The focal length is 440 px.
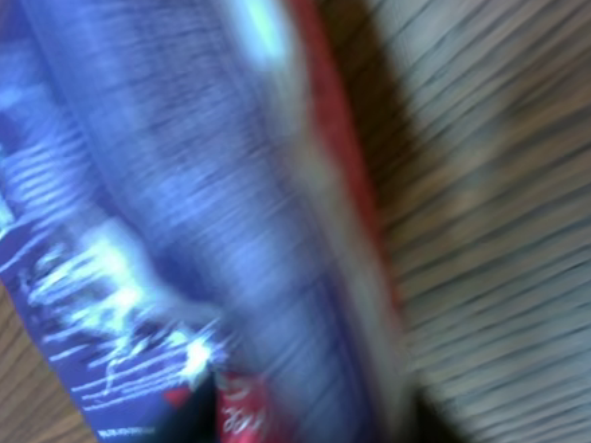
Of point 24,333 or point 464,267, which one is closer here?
point 464,267

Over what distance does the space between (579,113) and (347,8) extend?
2.79 inches

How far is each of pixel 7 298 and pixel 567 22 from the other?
25.9 cm

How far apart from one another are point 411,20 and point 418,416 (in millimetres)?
104

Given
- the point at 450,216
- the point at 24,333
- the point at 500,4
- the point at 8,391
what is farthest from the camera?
the point at 8,391

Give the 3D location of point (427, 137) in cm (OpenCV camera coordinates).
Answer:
(4.0, -2.5, 13.0)

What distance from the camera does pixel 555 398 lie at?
0.462ft

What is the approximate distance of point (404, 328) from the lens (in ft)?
0.497

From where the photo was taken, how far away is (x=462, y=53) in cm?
12.0

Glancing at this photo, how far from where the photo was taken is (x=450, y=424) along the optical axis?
64mm

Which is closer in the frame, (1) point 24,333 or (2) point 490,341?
(2) point 490,341

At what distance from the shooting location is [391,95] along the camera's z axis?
0.130 metres

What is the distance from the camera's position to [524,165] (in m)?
0.124

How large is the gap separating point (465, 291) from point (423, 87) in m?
0.066

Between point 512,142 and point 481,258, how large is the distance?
36mm

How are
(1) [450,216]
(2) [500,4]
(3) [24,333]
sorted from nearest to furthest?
(2) [500,4] → (1) [450,216] → (3) [24,333]

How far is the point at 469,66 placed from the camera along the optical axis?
0.121 m

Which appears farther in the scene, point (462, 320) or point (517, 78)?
point (462, 320)

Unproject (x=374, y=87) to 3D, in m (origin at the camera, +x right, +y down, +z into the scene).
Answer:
(0.024, -0.040, 0.131)

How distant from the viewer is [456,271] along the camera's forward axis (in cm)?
14.0

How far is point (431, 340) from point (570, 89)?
8.8cm

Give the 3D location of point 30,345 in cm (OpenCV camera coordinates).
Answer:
(-13.8, 6.5, 22.8)

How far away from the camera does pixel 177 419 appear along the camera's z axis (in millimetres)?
67
